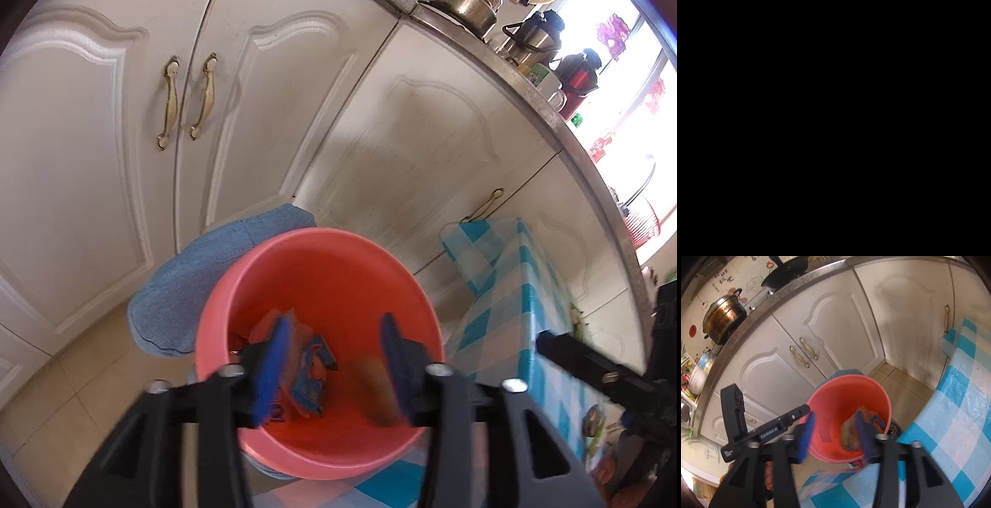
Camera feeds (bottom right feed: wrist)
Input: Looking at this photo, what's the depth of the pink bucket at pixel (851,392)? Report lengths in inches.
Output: 13.6
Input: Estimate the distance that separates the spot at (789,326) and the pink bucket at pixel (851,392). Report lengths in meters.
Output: 0.328
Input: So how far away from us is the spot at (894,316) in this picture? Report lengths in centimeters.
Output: 43.8
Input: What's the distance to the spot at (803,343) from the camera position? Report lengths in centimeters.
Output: 44.7
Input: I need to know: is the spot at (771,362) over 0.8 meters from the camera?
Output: No.
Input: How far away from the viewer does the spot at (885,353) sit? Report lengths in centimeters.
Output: 76.2
